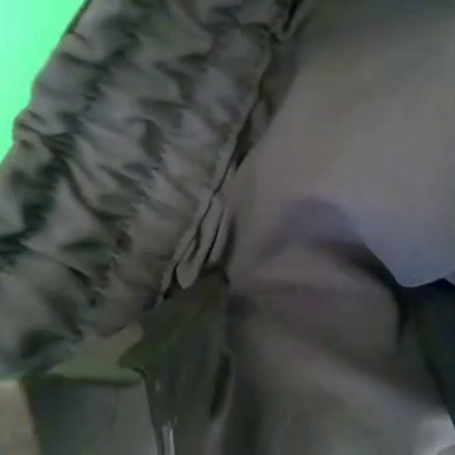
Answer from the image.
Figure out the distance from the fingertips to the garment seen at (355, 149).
~40 mm

